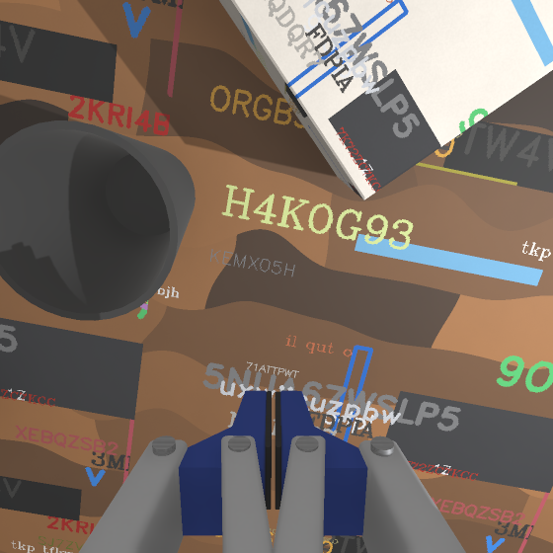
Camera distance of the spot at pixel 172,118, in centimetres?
around 25 centimetres

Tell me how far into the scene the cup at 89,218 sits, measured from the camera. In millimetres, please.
around 240 millimetres

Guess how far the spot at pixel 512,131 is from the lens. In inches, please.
around 10 inches

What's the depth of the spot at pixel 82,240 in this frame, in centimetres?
around 23 centimetres

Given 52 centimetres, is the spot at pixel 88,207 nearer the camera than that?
yep

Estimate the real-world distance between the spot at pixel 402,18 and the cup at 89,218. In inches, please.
around 7 inches

